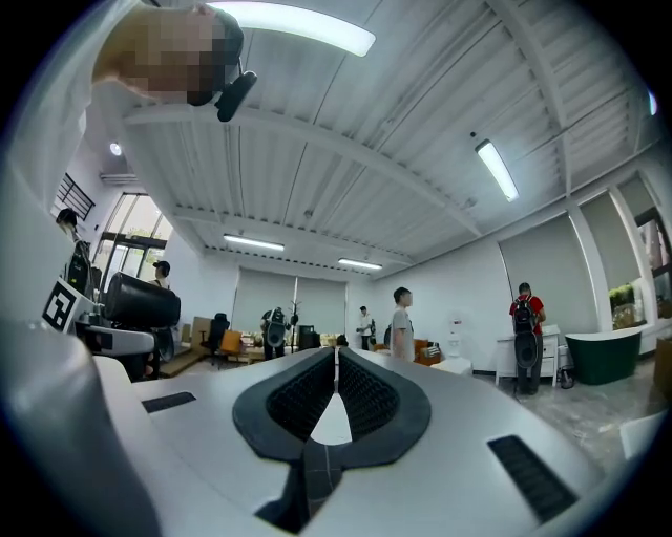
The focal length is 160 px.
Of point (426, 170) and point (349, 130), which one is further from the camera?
point (426, 170)

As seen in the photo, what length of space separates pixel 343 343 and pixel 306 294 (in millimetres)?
1867

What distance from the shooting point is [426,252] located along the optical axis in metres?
3.548

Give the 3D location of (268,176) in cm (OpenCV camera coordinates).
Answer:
(-90.2, -118.9, 174.1)

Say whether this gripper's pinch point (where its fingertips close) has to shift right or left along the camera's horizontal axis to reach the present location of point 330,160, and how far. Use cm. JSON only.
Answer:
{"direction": "left", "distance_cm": 9.6}

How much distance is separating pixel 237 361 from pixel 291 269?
2.803 metres

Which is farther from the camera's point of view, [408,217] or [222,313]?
[222,313]

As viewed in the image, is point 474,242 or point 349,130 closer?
point 349,130

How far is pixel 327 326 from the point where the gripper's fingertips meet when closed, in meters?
4.929

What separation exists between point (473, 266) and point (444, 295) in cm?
88.4

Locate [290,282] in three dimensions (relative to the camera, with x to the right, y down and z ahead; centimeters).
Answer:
(-146.0, 37.3, 458.3)

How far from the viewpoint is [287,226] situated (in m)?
2.807

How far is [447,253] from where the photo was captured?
10.759ft

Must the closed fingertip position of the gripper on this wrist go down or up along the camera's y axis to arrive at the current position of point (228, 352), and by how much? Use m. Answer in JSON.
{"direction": "down", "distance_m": 1.645}

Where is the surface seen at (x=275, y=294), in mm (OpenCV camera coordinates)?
(-1828, 691, 4329)

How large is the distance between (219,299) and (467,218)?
582.3cm

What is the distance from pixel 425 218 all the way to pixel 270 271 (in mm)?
4062

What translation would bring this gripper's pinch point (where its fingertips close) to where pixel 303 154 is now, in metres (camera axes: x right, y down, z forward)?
(-0.380, -1.317, 1.378)

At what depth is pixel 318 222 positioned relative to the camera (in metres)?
2.722

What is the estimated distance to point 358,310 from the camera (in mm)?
5078

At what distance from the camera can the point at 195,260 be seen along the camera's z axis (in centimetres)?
353.0

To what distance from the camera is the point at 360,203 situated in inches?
88.38

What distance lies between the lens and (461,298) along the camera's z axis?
283.9cm

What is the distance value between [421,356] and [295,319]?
3.019 m

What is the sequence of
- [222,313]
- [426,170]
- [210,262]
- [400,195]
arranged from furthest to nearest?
[210,262], [222,313], [400,195], [426,170]

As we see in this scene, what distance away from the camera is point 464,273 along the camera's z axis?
2872 millimetres

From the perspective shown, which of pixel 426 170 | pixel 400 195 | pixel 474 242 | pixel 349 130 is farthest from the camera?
pixel 474 242
